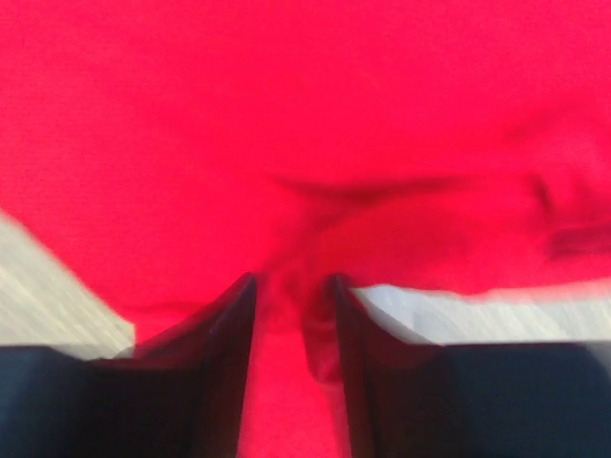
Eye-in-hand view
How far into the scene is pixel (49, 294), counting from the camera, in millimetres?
~232 millimetres.
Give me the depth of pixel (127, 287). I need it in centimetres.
~22.4 centimetres.
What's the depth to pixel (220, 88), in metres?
~0.182 metres.
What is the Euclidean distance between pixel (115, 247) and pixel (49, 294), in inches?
~2.4 inches.
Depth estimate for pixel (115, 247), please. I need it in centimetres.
~21.4 centimetres.
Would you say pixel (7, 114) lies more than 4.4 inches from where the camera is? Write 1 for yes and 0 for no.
1
